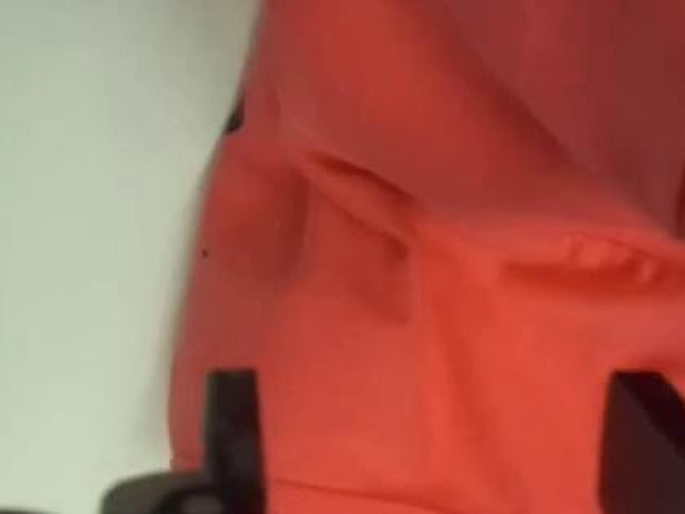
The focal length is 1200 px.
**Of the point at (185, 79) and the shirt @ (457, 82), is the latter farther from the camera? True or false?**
false

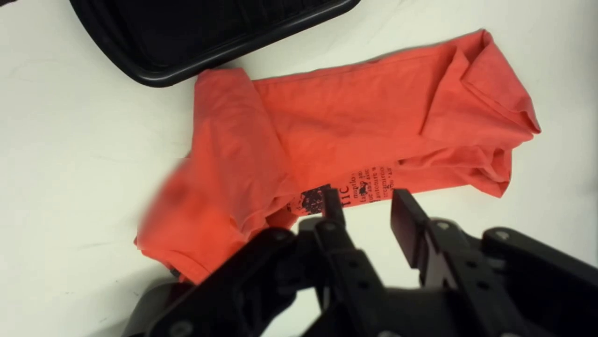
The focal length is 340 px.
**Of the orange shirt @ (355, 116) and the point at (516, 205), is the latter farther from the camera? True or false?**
true

